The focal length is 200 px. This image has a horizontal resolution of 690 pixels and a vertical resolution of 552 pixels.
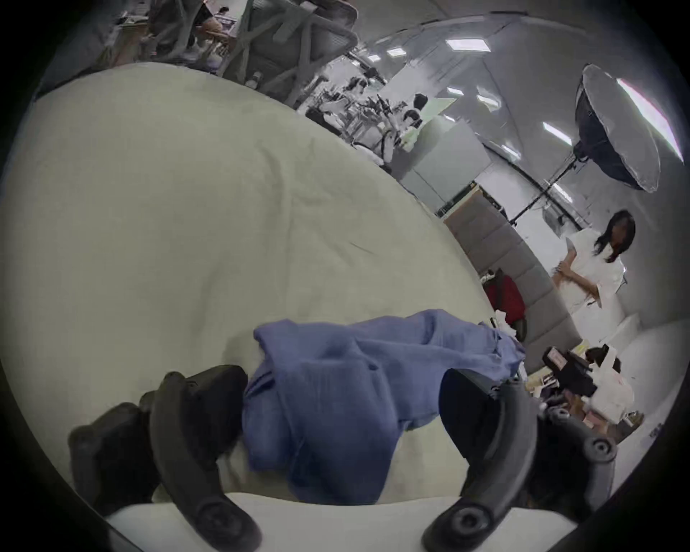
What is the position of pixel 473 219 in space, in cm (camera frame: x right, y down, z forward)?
(81.9, -36.9, 112.0)

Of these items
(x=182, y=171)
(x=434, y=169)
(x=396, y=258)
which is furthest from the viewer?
(x=434, y=169)

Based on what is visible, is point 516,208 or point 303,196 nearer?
point 303,196

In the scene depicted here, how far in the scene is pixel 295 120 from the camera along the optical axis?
521mm

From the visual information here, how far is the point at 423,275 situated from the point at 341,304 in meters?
0.23

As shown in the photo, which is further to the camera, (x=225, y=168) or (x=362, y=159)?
(x=362, y=159)

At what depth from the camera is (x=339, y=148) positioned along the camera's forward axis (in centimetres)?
61.1

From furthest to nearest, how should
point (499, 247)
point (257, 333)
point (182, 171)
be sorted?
point (499, 247), point (182, 171), point (257, 333)

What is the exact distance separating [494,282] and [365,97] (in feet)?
10.80

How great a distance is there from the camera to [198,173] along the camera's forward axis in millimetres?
145

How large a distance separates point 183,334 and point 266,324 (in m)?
0.05

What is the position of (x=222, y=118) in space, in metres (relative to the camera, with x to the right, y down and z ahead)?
(-0.213, -0.274, 0.239)

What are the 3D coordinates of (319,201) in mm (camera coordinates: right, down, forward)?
(-36, -100, 260)

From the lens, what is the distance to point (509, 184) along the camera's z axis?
499.8 centimetres

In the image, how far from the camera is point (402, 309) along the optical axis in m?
0.23

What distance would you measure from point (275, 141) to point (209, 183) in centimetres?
22.2

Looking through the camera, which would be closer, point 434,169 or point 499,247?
point 499,247

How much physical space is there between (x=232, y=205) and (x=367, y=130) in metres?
3.81

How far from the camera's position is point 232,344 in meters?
0.10

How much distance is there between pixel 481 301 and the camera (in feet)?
2.24

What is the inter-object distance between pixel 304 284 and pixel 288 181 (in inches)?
6.23

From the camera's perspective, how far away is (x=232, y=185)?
6.57 inches

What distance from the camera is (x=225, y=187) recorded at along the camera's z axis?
0.16 metres
